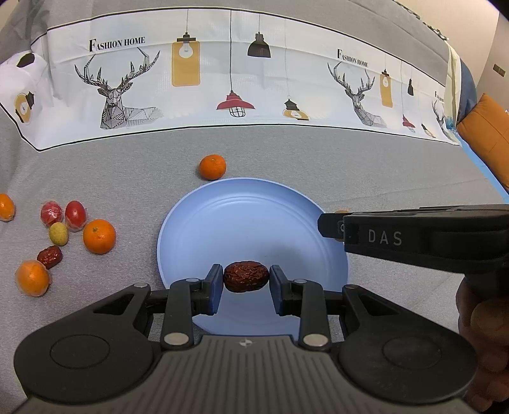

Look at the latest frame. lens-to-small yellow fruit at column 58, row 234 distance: 203 millimetres
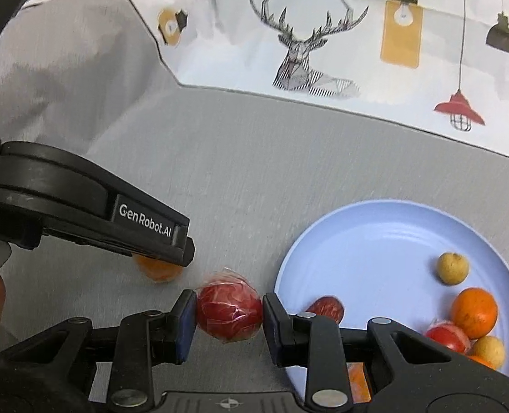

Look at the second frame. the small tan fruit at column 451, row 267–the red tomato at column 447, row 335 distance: 62 millimetres
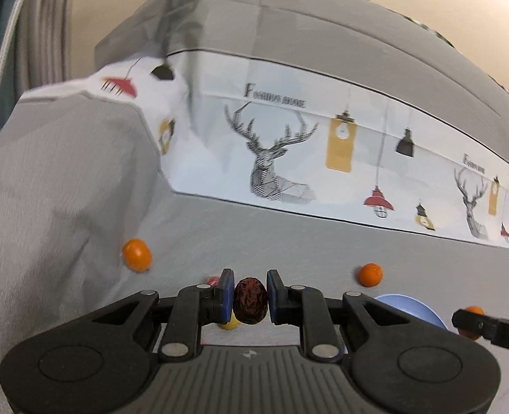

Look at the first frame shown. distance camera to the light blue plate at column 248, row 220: 281 millimetres
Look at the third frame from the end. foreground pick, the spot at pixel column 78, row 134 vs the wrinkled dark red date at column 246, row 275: the wrinkled dark red date at column 246, row 275
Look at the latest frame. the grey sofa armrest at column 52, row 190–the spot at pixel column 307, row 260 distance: 332 millimetres
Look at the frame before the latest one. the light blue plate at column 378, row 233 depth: 269 millimetres
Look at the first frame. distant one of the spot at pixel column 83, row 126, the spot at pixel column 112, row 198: the spot at pixel column 83, row 126
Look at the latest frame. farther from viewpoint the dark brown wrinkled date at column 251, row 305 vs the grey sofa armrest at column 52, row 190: the grey sofa armrest
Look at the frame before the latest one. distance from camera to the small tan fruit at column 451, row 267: 227 millimetres
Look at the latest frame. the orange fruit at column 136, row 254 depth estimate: 281 millimetres
